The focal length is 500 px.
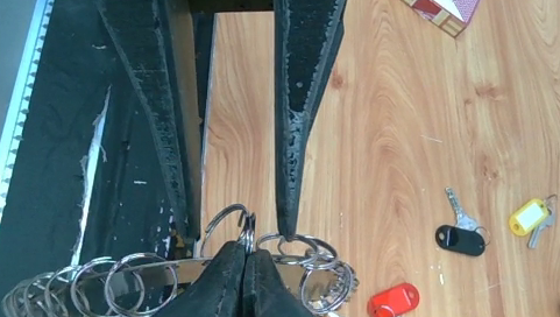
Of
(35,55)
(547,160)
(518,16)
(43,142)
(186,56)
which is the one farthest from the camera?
(518,16)

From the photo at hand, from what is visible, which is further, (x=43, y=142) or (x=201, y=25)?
(x=201, y=25)

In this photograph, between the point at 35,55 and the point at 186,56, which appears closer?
the point at 186,56

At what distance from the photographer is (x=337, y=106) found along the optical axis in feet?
1.492

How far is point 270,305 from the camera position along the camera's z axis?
3.63 inches

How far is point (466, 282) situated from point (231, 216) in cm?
21.3

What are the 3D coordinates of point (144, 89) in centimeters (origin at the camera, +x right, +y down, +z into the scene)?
(-3.3, -1.7, 12.3)

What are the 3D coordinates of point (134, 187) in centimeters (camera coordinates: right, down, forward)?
(-10.9, 2.2, 37.1)

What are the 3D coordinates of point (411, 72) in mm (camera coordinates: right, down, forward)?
(128, -82, 497)

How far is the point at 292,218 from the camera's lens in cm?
14.2

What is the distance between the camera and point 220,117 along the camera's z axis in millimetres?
415

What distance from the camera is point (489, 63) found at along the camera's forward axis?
0.534 m

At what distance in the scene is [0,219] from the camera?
33.2cm

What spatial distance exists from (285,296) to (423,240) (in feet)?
1.173

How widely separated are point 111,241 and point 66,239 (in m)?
0.030

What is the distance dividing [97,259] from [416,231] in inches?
10.35

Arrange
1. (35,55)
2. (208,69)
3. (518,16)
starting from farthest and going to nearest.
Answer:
(518,16)
(208,69)
(35,55)

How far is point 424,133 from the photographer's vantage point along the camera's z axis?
474 mm

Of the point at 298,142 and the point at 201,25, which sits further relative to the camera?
the point at 201,25

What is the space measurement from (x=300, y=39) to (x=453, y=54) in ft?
1.463

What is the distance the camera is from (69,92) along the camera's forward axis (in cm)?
37.9

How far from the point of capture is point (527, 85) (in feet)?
1.774

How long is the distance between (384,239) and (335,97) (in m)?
0.134
